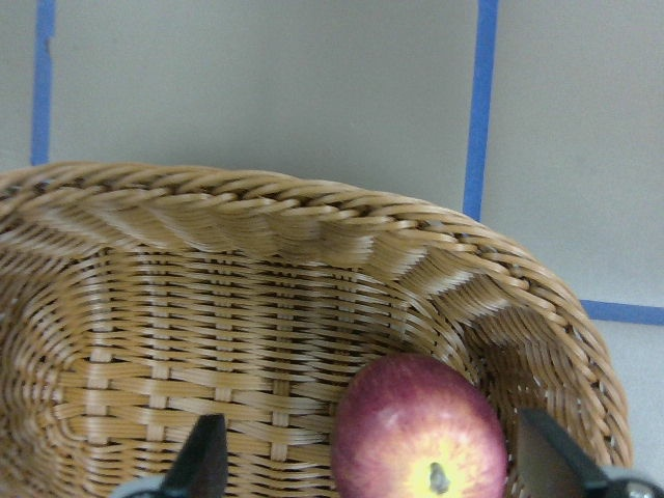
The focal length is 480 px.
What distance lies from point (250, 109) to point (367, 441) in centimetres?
17.4

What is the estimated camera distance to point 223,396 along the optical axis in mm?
248

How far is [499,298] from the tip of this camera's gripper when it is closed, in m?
0.081

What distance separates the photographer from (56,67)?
257 millimetres

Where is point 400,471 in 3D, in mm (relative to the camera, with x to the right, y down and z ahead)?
(25, 90, 191)

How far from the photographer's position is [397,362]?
8.52 inches

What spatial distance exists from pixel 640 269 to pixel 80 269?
29.4cm

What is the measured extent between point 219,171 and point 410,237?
0.078 m

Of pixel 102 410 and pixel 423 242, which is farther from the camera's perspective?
pixel 102 410

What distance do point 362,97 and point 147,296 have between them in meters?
0.153

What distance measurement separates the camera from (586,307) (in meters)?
0.257

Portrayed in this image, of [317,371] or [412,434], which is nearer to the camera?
[412,434]

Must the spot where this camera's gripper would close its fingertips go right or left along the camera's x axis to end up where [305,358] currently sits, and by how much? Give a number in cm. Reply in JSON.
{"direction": "left", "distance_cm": 2.8}

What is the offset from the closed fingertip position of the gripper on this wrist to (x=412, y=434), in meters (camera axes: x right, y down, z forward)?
(0.019, 0.015, 0.032)

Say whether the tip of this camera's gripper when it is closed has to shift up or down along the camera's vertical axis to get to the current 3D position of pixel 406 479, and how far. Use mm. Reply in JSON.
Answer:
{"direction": "down", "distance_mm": 33}

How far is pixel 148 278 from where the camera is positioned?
24.6cm

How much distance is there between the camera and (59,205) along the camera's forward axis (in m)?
0.194

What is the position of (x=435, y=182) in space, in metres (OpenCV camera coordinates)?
(0.052, -0.034, 0.256)

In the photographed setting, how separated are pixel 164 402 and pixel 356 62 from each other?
8.05 inches

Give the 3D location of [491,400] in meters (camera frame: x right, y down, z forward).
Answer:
(0.079, 0.080, 0.248)

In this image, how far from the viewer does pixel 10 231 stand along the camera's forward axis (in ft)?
0.673

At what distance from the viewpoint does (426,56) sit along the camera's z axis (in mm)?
252

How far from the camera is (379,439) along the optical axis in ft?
0.641

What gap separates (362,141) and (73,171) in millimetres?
138

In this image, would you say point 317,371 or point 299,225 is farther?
point 317,371
